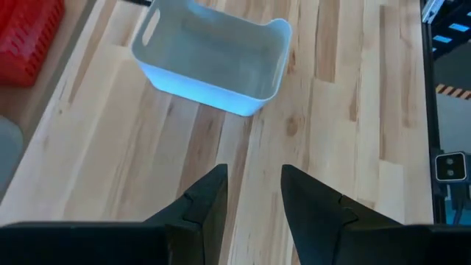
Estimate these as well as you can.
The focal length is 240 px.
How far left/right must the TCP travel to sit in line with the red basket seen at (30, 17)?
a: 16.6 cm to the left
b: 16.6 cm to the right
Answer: a
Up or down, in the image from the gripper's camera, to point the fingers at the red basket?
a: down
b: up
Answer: b
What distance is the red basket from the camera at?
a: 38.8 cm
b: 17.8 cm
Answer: b
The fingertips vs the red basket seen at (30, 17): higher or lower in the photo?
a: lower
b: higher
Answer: a
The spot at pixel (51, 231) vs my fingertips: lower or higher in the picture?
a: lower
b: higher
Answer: a
